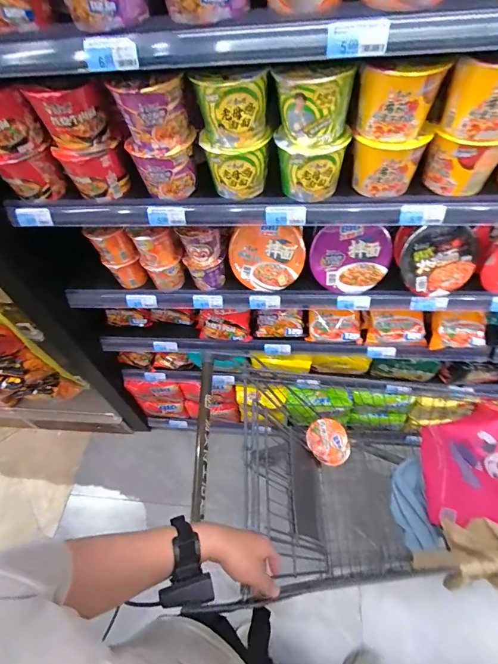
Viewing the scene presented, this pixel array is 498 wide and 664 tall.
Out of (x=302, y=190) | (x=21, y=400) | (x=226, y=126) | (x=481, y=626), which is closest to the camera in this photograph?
(x=226, y=126)

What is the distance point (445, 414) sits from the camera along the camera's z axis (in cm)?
124.4

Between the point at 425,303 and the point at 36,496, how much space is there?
170.5 centimetres

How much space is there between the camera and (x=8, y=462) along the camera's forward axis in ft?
5.532

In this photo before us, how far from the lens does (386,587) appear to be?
1.257 metres

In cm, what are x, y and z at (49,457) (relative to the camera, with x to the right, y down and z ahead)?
(-95.8, 60.1, 171.0)

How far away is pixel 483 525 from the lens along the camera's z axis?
789 mm

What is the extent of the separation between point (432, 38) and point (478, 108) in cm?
13.1

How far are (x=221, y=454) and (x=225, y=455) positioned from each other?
0.017m

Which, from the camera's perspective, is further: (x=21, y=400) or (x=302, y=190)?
(x=21, y=400)

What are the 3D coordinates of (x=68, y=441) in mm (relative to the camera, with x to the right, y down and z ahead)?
(-860, 522, 1703)

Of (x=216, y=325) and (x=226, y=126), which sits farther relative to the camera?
(x=216, y=325)

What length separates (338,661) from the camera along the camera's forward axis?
116.0 cm

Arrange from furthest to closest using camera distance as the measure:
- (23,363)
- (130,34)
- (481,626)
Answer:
(481,626) > (23,363) > (130,34)

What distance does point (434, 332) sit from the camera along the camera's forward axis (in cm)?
99.9

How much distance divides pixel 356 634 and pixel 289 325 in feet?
3.491

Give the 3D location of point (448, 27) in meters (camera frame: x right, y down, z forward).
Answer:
(0.258, -0.393, 0.461)

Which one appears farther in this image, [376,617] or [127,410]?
[127,410]

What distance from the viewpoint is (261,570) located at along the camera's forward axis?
539 millimetres

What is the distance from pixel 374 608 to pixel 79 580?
119.9cm

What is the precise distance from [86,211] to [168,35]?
39.9 centimetres

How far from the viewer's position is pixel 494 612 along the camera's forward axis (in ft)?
3.912

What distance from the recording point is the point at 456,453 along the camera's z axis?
0.898 m
